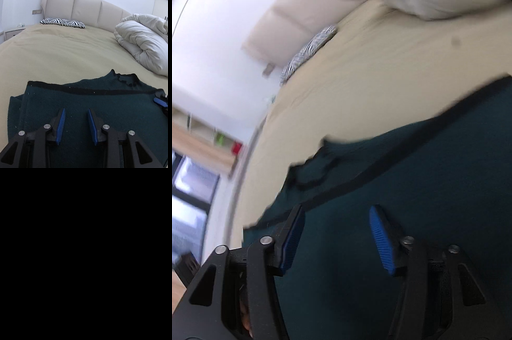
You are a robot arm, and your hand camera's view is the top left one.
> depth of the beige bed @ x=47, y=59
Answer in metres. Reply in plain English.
The z-distance from the camera to the beige bed @ x=47, y=59 is 0.22m.
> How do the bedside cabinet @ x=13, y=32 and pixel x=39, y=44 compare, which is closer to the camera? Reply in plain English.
In this photo, of the bedside cabinet @ x=13, y=32 and pixel x=39, y=44, the one closer to the camera is pixel x=39, y=44.
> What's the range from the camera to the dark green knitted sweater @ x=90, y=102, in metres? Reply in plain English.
Relative to the camera, the dark green knitted sweater @ x=90, y=102 sits at a depth of 0.14m.
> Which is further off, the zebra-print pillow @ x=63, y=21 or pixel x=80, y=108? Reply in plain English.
Comparing the zebra-print pillow @ x=63, y=21 with pixel x=80, y=108, the object at greater depth is the zebra-print pillow @ x=63, y=21.
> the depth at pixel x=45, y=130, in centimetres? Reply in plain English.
Relative to the camera, pixel x=45, y=130 sits at a depth of 6cm.
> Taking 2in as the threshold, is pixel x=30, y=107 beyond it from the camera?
Yep
